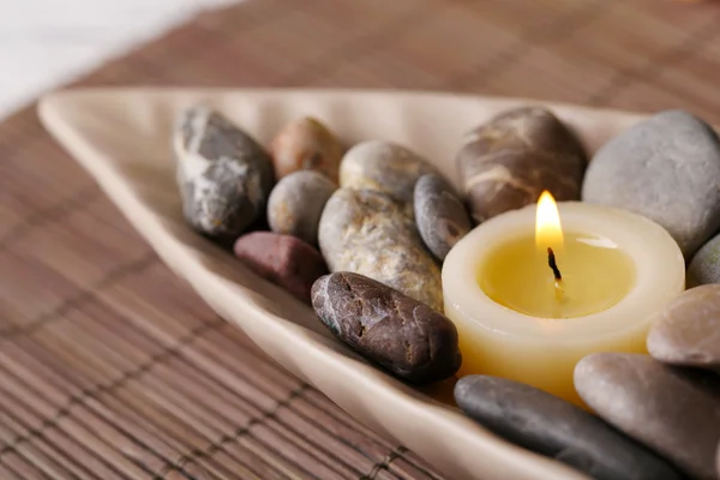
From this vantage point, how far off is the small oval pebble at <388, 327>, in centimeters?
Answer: 28.3 centimeters
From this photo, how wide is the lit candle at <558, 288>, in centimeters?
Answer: 4.8 centimeters
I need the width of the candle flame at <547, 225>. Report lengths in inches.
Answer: 0.2 inches
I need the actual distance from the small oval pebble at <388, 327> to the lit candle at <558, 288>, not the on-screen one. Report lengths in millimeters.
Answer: 37 millimeters
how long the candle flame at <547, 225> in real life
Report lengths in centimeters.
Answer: 1.2 centimeters
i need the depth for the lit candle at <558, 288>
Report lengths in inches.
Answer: 11.6 inches
